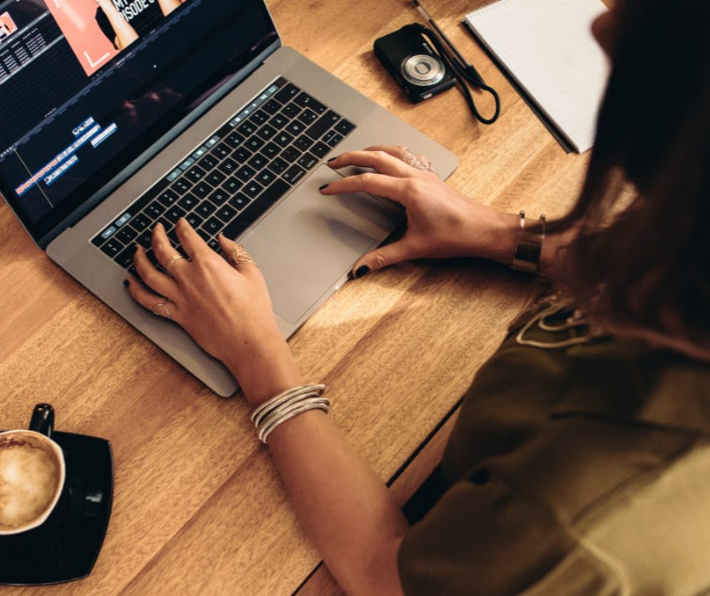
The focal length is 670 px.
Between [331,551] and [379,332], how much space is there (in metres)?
0.24

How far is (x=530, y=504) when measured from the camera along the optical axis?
1.78ft

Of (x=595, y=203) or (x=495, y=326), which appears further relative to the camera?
(x=495, y=326)

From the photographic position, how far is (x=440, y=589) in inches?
23.3

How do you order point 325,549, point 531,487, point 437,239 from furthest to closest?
point 437,239 → point 325,549 → point 531,487

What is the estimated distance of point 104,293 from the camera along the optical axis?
75 cm

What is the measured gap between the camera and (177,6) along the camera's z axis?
2.58 feet

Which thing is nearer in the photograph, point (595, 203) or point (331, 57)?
point (595, 203)

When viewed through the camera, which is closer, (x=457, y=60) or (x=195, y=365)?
(x=195, y=365)

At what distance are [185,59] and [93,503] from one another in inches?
20.4

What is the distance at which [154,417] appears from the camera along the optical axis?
2.33 ft

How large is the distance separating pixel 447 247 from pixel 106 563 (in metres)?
0.49

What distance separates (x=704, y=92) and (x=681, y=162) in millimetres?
58

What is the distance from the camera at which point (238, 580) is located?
25.6 inches

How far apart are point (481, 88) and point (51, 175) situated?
21.5 inches

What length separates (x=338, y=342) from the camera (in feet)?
2.47

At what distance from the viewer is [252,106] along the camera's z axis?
33.5 inches

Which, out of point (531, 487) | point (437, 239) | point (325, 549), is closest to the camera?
point (531, 487)

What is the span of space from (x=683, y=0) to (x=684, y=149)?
0.39 feet

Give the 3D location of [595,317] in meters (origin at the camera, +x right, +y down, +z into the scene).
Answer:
(0.23, 0.02, 0.63)

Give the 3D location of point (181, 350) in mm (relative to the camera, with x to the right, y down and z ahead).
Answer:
(-188, 57, 727)

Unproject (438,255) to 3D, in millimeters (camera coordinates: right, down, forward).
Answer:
(98, -50, 781)

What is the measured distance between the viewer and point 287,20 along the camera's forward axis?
3.03 ft
